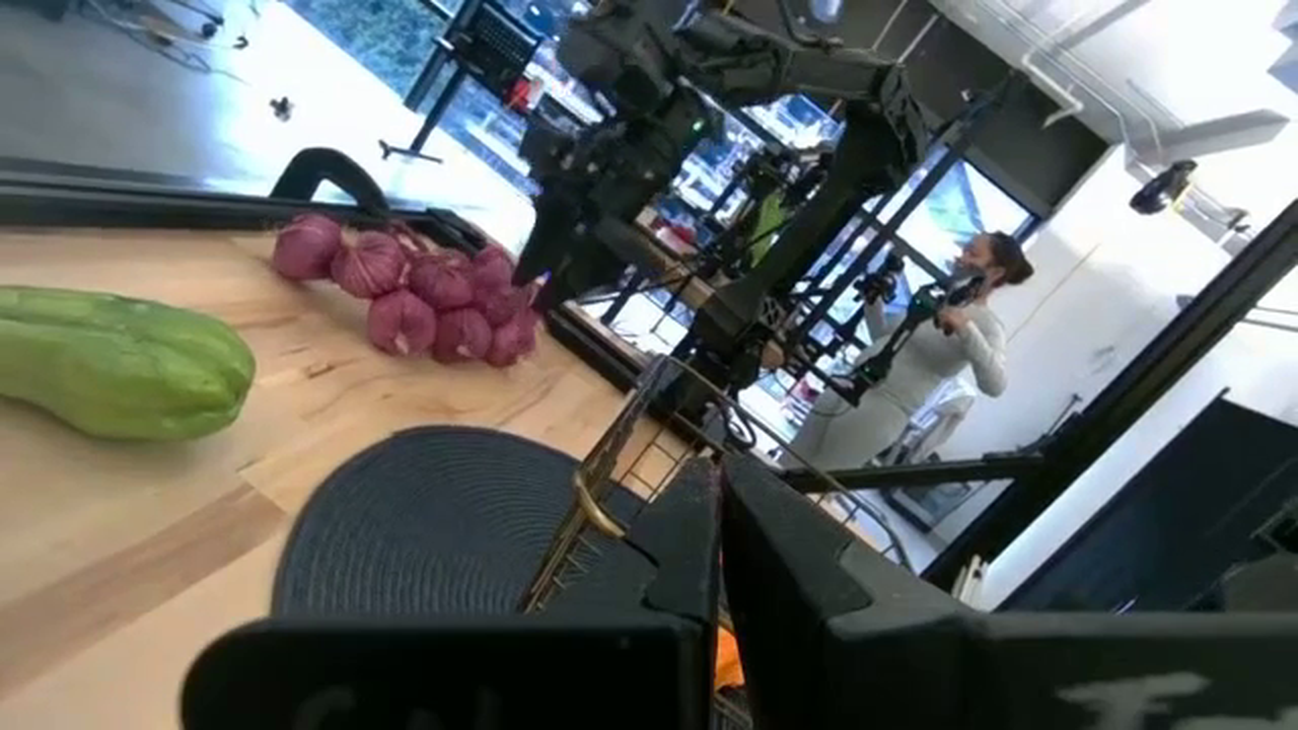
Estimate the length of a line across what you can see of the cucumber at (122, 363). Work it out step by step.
Physical size ≈ 6.0 cm
Edge pixels: (112, 436), (132, 298)
Size in the image = sqrt((132 - 112)^2 + (436 - 298)^2) = 139 px
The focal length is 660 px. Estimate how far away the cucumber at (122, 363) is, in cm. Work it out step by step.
Distance from the camera = focal length * physical size / size in the image = 660 * 6.0 / 139 = 28.5 cm
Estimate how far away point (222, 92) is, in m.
3.41
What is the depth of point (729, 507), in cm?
8.9
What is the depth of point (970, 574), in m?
0.73
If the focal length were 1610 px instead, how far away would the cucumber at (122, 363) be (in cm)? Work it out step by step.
Distance from the camera = focal length * physical size / size in the image = 1610 * 6.0 / 139 = 69.5 cm
